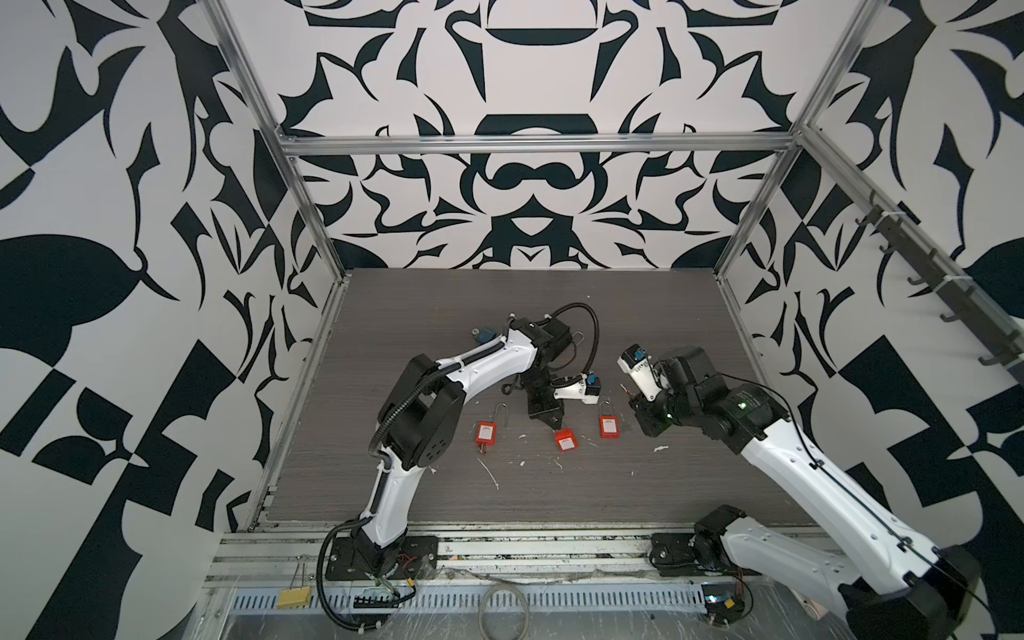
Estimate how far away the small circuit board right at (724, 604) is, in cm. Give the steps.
True span ≈ 7.3 cm
Edge pixels: (704, 605), (744, 602)
Apparent span = sqrt((744 - 704)^2 + (605 - 602)^2) = 40 px
Focal length ≈ 400 px
Distance = focal length * true span / apparent span = 400 * 7.3 / 40 = 73.0 cm
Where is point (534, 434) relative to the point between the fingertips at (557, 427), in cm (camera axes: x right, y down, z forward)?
-4.7, 3.3, 5.7
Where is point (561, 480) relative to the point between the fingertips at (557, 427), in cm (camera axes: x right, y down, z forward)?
0.8, 11.0, -0.5
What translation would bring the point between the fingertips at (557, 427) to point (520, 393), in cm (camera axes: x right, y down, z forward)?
-7.9, -8.5, -6.5
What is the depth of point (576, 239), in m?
1.22
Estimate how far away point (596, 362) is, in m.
0.81
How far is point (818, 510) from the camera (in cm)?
45.5
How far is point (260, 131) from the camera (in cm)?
91.7
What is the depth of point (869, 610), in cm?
41.6
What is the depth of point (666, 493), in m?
0.84
